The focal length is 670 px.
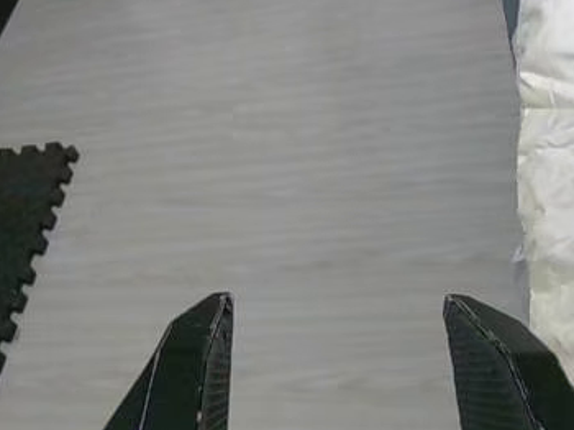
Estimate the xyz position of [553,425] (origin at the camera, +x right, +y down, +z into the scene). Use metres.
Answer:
(0.030, 0.024, 0.076)

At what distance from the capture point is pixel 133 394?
84 mm

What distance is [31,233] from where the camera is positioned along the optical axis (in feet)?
3.838

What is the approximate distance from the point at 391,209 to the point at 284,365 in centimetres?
28.4

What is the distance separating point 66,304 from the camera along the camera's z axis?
41.86 inches

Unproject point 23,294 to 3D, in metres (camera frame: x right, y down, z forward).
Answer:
(-0.430, 0.130, 1.098)

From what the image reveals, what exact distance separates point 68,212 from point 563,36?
3.024ft

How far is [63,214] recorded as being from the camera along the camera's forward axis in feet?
3.918

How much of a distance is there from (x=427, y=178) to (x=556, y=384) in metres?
0.969

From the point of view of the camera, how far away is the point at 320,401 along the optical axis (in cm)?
85.1

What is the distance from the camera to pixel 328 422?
83.3cm

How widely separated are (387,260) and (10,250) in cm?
64.6

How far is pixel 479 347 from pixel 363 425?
30.25 inches

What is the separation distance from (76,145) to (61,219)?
182 millimetres

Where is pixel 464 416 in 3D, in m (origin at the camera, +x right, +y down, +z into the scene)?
(0.028, 0.032, 0.106)

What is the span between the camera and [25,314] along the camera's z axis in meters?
1.075

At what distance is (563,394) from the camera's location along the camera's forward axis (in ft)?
0.262

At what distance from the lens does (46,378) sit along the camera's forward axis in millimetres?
989
